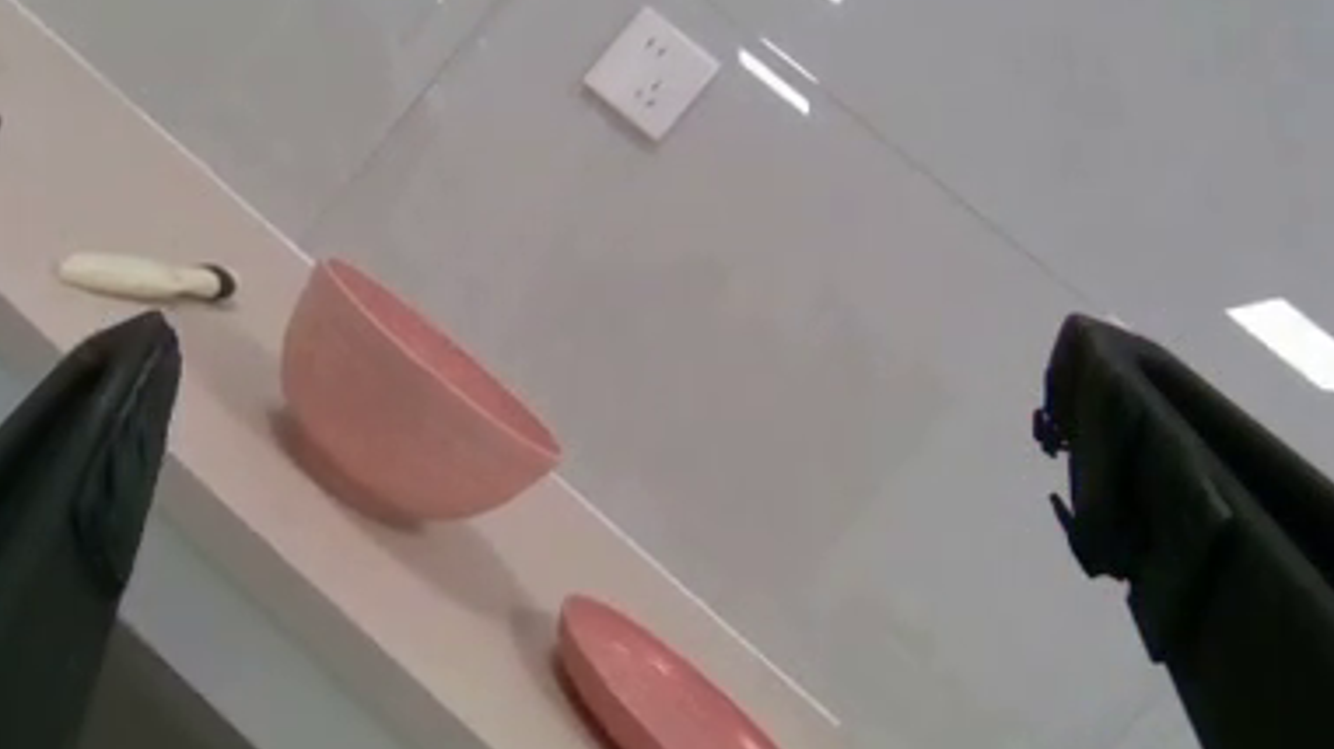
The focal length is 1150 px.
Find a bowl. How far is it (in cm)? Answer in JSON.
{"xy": [411, 414], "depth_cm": 45.4}
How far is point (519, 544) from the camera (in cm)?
64.6
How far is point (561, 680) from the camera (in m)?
0.487
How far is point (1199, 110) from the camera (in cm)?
83.0
